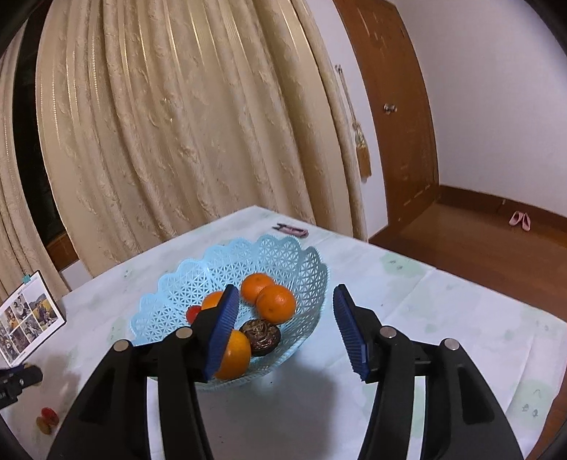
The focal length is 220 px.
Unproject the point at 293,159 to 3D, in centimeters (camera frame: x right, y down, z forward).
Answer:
(3.9, -27.6, 84.3)

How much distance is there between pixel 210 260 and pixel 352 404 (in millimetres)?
246

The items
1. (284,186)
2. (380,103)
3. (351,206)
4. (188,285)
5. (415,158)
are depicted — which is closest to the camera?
(188,285)

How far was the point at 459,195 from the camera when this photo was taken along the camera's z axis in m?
1.734

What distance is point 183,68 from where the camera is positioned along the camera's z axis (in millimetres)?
607

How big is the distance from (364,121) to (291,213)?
766mm

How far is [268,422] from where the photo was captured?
122mm

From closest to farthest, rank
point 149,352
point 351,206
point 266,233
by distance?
point 149,352, point 266,233, point 351,206

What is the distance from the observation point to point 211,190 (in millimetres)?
727

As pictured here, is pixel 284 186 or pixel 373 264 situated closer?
pixel 373 264

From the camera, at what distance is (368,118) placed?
1.182m

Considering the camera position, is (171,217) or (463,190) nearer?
(171,217)

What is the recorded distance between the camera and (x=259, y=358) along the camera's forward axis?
0.177m

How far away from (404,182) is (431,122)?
2.859 feet

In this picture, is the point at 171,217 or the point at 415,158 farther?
the point at 415,158

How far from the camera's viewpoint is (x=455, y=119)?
57.01 inches

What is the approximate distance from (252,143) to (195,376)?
2.585ft

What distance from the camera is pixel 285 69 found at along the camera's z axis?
74.6 cm

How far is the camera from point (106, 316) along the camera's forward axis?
296 mm

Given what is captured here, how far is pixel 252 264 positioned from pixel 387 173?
1.395 m

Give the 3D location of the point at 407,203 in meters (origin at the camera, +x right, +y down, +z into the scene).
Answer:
(1.006, -0.221, 1.610)

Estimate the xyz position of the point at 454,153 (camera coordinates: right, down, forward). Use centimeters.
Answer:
(166.2, -75.6, 161.8)

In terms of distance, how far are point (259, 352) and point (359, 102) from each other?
4.468 ft
